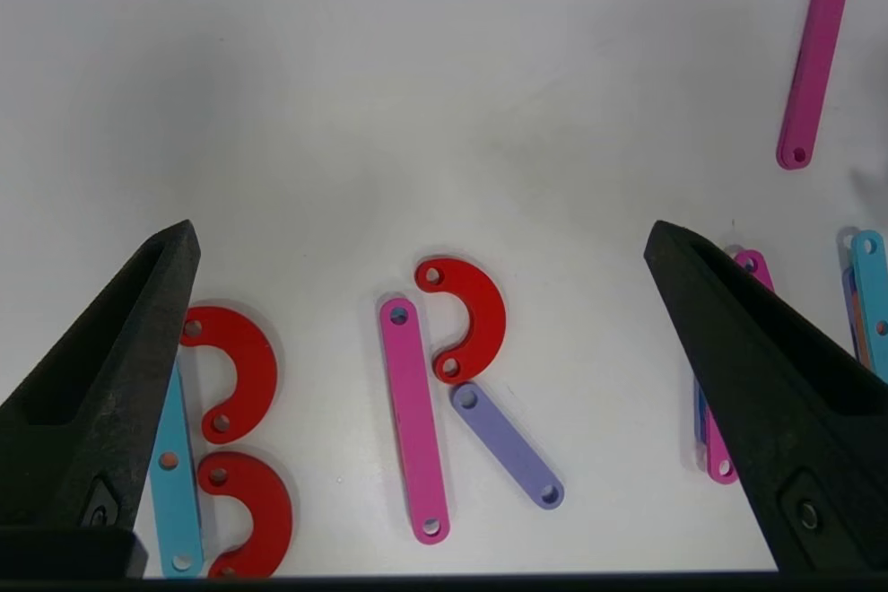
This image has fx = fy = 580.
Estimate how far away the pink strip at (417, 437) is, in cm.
31.1
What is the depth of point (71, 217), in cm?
29.6
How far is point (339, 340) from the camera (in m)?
0.310
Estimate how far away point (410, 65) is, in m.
0.324
